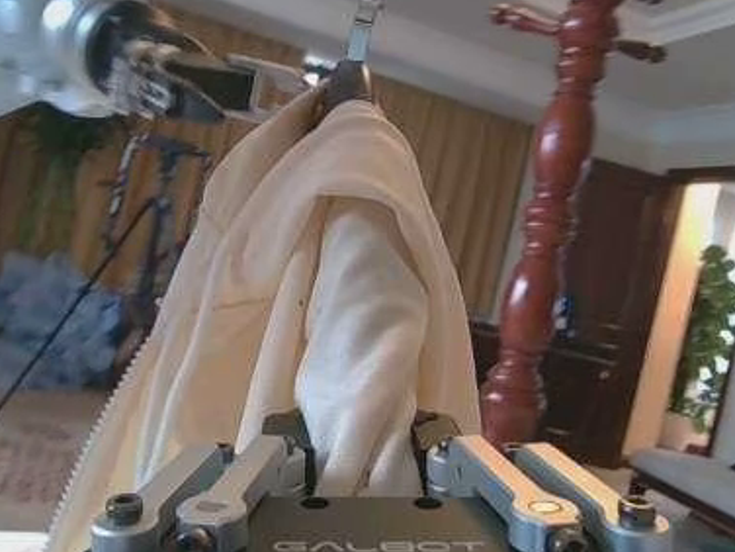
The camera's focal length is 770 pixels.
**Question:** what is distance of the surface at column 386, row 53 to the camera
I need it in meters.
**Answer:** approximately 4.790 m

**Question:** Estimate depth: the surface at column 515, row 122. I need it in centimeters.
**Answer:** approximately 586.2 cm

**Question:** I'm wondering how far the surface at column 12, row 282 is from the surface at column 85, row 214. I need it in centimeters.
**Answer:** approximately 83.5 cm

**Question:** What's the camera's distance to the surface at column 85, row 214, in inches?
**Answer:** approximately 177.0 in

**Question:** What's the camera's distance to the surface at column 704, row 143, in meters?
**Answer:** approximately 5.210 m

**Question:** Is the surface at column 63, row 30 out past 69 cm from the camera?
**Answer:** no

